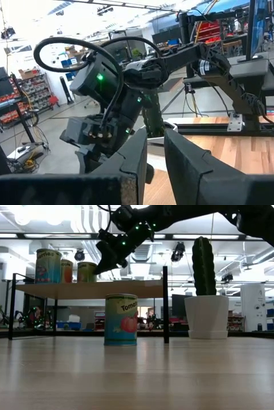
camera to the point at (202,64) distance pls
I need it in cm. A rough figure will do.
Answer: Approximately 51 centimetres.
camera to the point at (182,126) distance pls
I need it in cm. A rough figure will do.
Answer: Approximately 88 centimetres.
camera to the point at (215,125) distance pls
I need it in cm. A rough figure will do.
Answer: Approximately 81 centimetres.
camera to the point at (235,115) distance pls
I need it in cm. A rough figure will do.
Answer: Approximately 81 centimetres.
camera to the point at (145,103) distance pls
I need it in cm. A rough figure will do.
Answer: Approximately 35 centimetres.
camera to the point at (1,122) distance pls
I need it in cm. A rough figure will do.
Answer: Approximately 389 centimetres.
